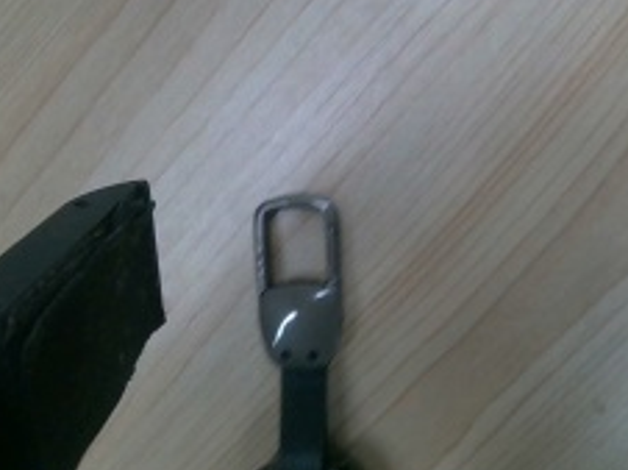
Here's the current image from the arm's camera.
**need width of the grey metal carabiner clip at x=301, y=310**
0.8 inches.

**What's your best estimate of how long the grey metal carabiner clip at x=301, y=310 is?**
1.7 inches.

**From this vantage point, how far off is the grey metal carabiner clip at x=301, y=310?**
5.9 inches.

